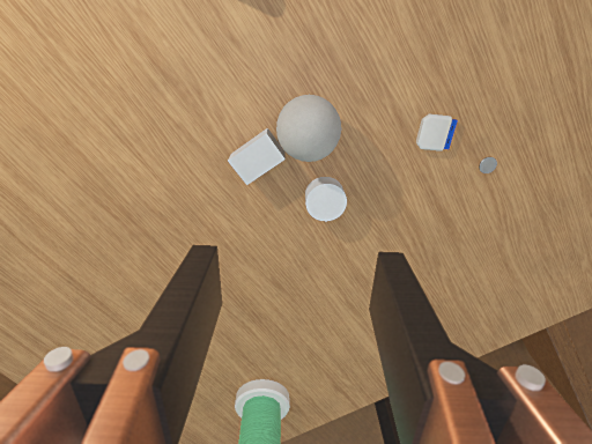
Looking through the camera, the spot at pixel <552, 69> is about 15 inches away.
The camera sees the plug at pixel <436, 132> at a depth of 16 inches.
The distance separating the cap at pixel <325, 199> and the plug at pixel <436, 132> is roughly 6 inches.
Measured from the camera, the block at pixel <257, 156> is 15 inches away.
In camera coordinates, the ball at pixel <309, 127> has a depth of 13 inches.
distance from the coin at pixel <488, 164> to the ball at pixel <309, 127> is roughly 9 inches
